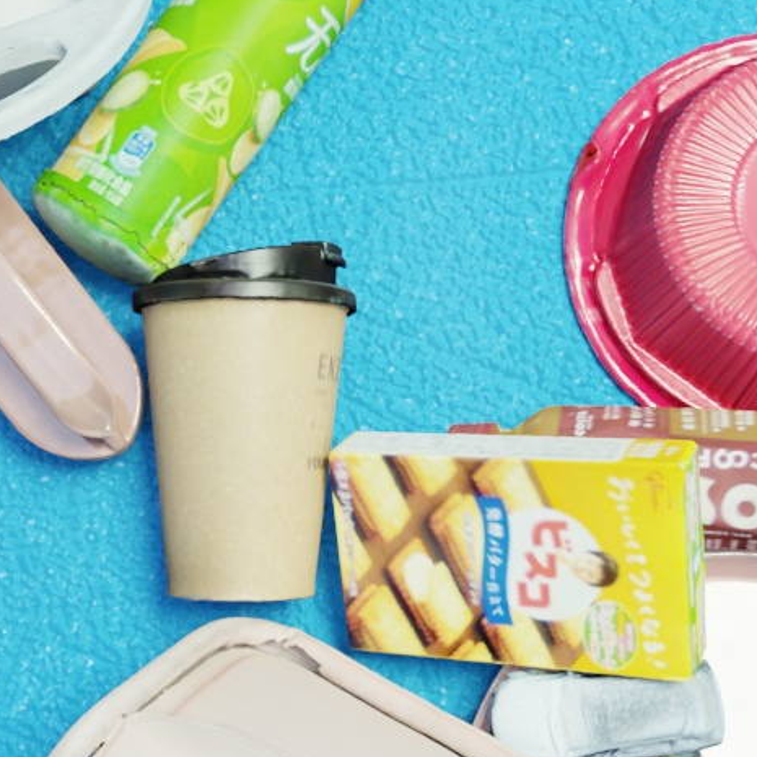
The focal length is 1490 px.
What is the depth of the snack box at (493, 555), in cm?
58.0
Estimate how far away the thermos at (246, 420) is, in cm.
61.2
